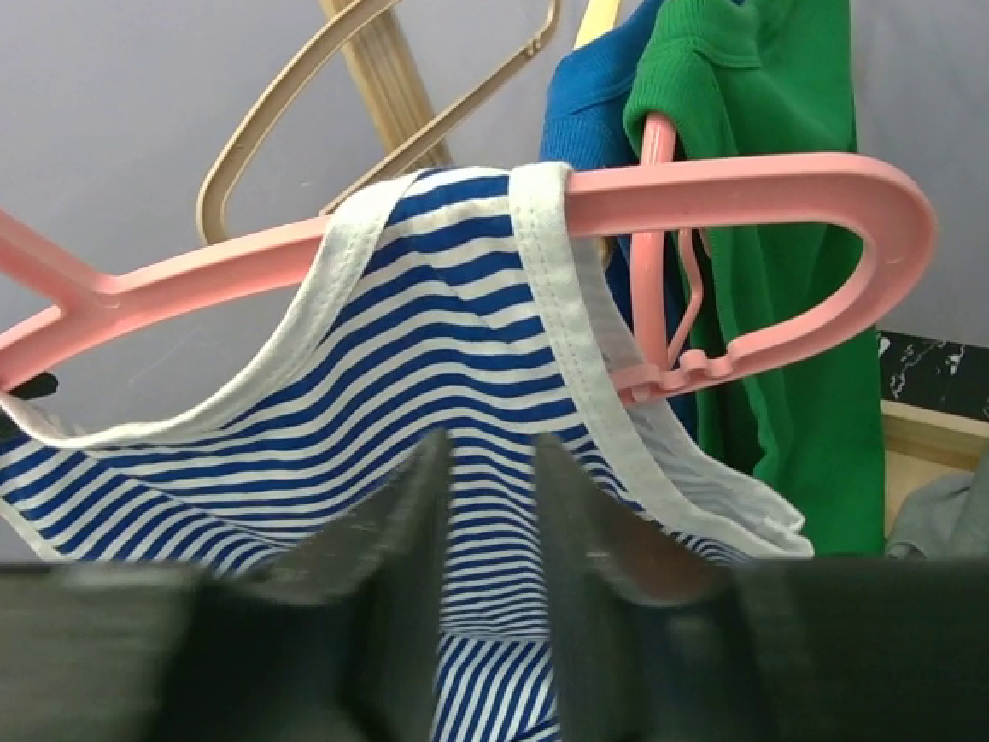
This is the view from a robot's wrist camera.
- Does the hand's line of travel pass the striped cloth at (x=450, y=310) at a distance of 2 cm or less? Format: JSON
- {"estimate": true}
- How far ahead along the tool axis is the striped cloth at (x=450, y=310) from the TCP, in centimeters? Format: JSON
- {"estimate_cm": 4.2}
